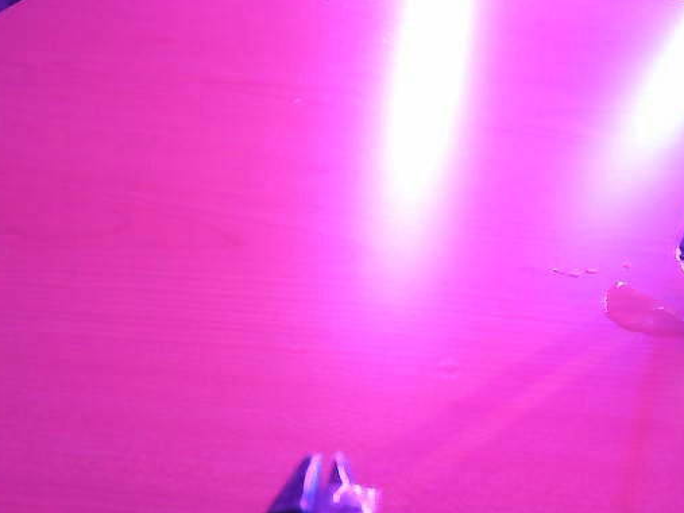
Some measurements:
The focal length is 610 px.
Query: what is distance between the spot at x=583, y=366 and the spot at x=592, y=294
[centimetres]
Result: 5.3 cm.
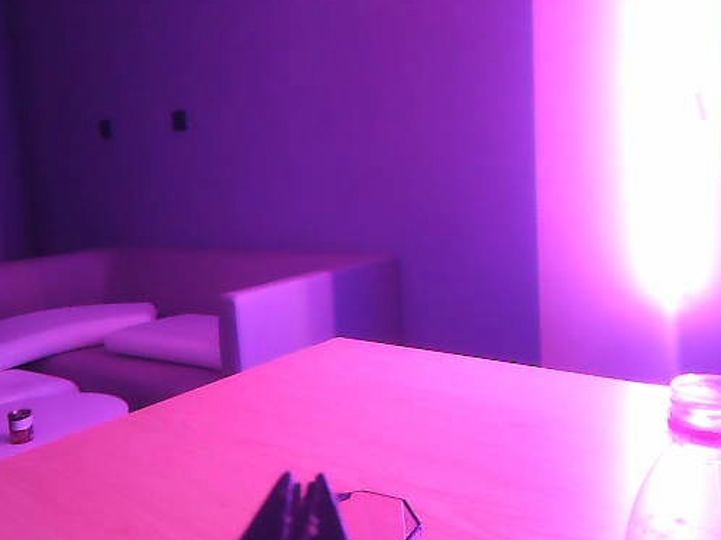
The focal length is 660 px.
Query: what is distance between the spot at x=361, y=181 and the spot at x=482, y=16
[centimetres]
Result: 76.0 cm.
